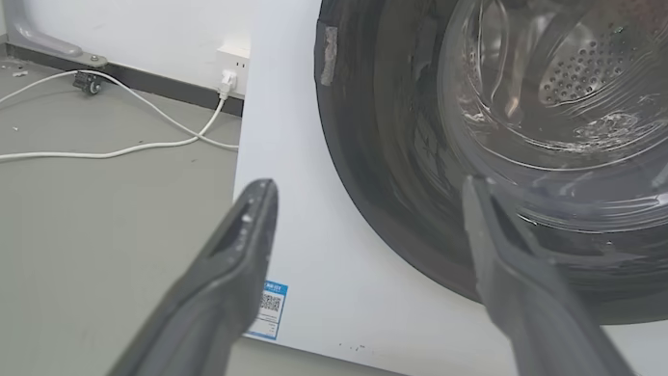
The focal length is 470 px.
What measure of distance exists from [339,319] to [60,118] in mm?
795

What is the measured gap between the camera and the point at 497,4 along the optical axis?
373 millimetres

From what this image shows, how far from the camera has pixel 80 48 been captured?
1.156 m

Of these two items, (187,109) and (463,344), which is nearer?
(463,344)

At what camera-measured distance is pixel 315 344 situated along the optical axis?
63.8cm

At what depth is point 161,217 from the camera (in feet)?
2.804

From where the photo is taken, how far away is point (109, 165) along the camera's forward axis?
945mm

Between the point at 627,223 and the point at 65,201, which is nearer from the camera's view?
the point at 627,223

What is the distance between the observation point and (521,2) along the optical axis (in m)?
0.377

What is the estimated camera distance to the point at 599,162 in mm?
451

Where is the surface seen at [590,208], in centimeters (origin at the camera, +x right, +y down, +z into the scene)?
(25.3, 2.1, 44.6)

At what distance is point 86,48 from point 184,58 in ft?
0.780

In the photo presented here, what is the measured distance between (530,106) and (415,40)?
150 mm

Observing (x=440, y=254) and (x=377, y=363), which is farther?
(x=377, y=363)

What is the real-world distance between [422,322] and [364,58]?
0.348 m

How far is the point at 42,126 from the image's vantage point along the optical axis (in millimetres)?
1001

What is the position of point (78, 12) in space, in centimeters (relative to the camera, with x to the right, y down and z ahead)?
(-58.2, -40.3, 110.3)

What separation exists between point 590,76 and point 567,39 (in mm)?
45

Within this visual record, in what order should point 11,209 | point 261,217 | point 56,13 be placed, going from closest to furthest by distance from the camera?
point 261,217, point 11,209, point 56,13

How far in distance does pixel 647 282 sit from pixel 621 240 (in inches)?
1.91

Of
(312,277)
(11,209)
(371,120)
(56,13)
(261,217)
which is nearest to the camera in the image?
(261,217)

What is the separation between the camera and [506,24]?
15.32 inches

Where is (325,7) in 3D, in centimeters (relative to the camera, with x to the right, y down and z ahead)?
(-0.7, -13.5, 34.8)
